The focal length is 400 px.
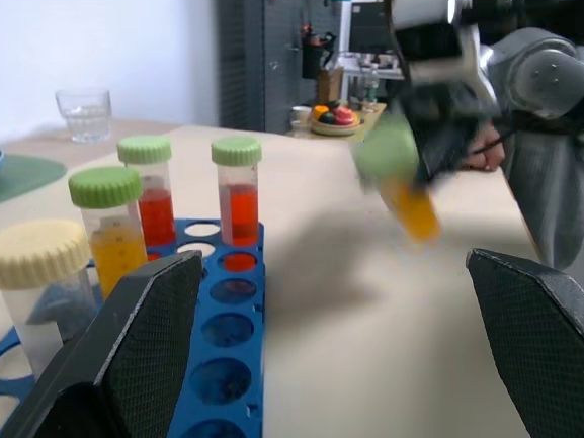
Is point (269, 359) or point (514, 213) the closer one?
point (269, 359)

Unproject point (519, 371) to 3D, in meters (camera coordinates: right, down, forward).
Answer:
(0.045, 0.030, 0.076)

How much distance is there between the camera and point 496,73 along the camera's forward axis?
323 mm

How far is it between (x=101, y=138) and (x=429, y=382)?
2.251 ft

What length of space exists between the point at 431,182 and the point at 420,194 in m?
0.01

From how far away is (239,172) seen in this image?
276mm

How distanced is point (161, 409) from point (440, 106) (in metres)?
0.27

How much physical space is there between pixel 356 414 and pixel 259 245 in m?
0.14

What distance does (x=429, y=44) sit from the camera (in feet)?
0.83

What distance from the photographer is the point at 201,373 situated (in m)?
0.19

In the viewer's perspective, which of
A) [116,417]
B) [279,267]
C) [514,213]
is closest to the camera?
[116,417]

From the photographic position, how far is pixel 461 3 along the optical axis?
23.9cm

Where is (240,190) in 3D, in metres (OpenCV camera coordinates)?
(-0.036, -0.020, 0.282)

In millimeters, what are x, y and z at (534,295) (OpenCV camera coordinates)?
(44, 14, 71)

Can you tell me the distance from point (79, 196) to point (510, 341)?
0.20 m

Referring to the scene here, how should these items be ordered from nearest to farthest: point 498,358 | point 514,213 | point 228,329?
point 498,358
point 228,329
point 514,213

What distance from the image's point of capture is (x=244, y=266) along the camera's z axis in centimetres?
28.8

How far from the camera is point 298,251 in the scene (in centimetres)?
36.7

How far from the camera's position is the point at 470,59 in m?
0.25

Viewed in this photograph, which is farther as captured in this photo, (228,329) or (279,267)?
(279,267)

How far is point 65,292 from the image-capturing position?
0.15 metres

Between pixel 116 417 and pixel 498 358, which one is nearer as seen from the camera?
pixel 116 417
